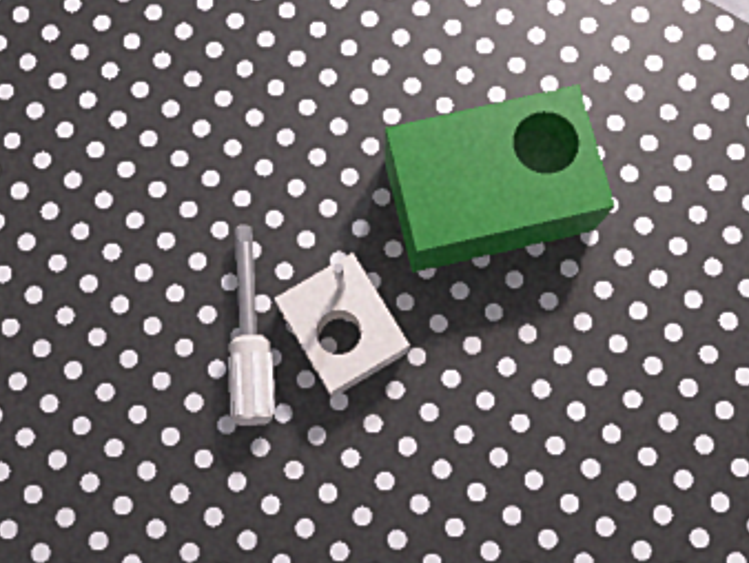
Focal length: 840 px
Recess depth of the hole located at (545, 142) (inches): 1.0
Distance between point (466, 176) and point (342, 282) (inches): 3.5
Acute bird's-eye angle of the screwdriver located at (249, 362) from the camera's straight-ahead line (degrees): 5
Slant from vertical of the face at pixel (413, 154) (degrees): 90
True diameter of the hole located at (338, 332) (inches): 1.0
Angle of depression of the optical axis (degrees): 76
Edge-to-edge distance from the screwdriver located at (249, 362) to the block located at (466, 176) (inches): 3.4
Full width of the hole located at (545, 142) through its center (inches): 1.4
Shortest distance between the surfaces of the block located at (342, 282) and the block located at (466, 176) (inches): 1.1
